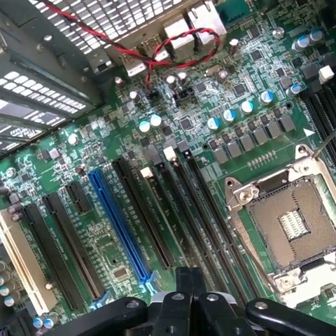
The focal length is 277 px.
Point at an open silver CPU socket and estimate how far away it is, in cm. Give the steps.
Pixel: (293, 225)
Endpoints: (271, 173), (323, 288)
Size in pixels = √((323 - 271)² + (288 - 173)²) = 126 px
True size ≈ 8.9 cm
Distance from the camera = focal length × true size / size in pixels = 277 × 8.9 / 126 = 19.6 cm
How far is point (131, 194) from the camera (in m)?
0.201
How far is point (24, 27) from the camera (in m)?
0.123
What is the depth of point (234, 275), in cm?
20.5
